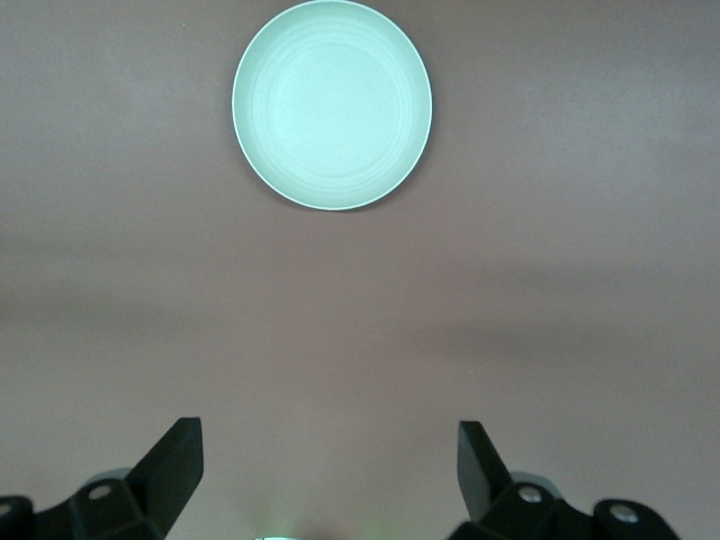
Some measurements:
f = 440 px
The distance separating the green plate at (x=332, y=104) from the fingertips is 42.9 cm.
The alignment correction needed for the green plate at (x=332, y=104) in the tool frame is 2.1 cm left and 21.4 cm up.
